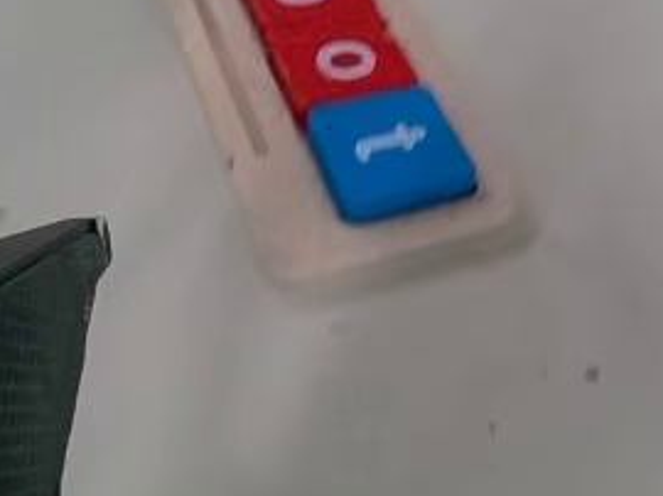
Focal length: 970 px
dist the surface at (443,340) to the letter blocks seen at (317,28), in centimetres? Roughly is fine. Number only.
8

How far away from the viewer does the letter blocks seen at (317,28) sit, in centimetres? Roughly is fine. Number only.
23

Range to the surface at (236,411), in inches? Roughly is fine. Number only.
7

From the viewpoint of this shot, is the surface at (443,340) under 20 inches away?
Yep.

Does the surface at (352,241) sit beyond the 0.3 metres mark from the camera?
Nope.

